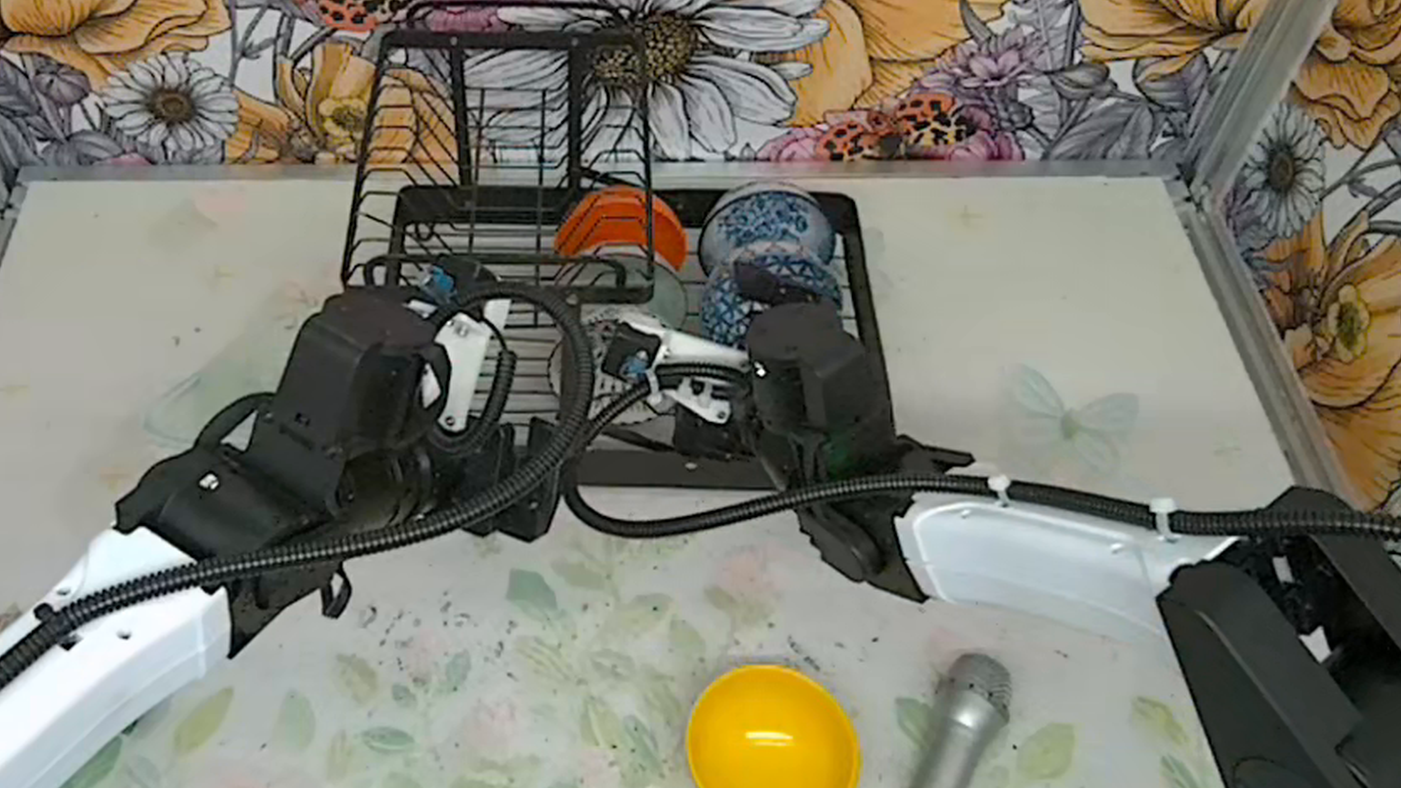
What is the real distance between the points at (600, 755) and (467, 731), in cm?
9.4
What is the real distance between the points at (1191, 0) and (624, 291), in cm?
65.6
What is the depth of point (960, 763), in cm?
85.2
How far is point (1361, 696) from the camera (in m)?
0.496
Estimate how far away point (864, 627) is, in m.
0.940
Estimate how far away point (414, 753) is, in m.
0.883
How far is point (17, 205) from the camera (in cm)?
123.0
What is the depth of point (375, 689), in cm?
91.0
